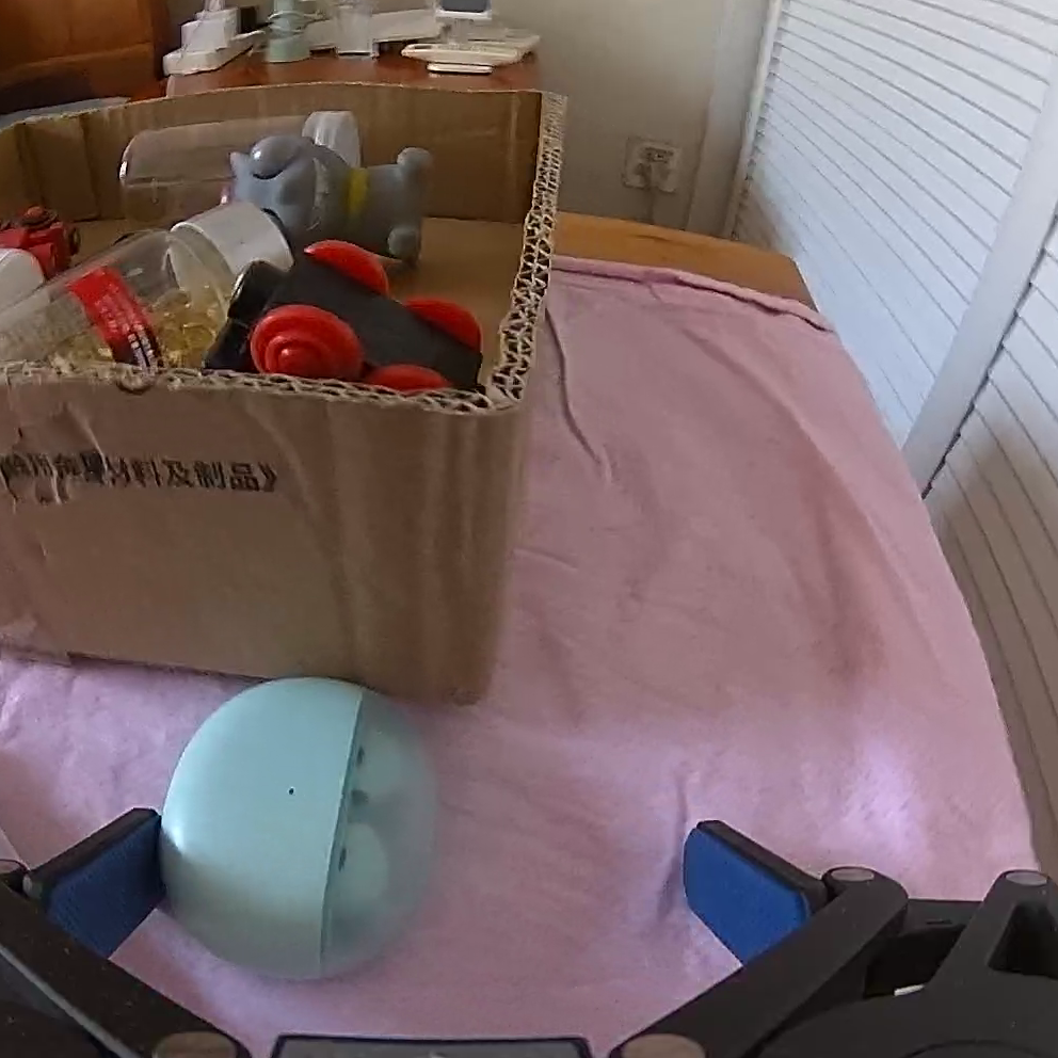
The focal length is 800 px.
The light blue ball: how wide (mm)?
I'd say 49 mm.
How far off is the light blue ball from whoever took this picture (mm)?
Approximately 131 mm.
